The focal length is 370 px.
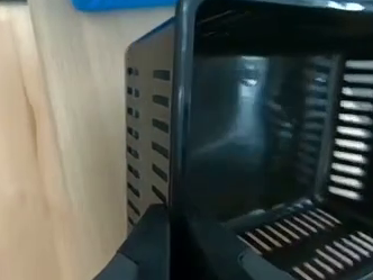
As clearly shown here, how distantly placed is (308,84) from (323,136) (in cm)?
3.1

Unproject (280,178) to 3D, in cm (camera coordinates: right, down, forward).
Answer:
(4.9, 2.1, 20.4)

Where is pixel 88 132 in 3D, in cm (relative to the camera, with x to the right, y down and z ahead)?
(-4.9, -0.4, 17.8)

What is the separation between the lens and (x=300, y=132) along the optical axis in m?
0.207

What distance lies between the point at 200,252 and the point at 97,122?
12.1 centimetres

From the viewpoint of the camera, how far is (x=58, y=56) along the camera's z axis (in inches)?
7.23

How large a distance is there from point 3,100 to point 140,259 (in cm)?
28.2

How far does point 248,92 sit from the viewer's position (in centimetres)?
18.8

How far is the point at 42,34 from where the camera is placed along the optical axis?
0.185 meters

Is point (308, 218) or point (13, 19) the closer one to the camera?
point (308, 218)

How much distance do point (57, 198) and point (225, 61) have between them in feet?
0.645

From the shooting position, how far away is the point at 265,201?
0.200 metres

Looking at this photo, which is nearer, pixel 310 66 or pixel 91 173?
pixel 91 173

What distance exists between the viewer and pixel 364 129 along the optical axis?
8.09 inches

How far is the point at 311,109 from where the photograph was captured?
8.19 inches

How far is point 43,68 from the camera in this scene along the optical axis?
17.9cm

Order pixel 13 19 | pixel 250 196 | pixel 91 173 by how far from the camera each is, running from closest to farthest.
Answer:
pixel 91 173 → pixel 250 196 → pixel 13 19
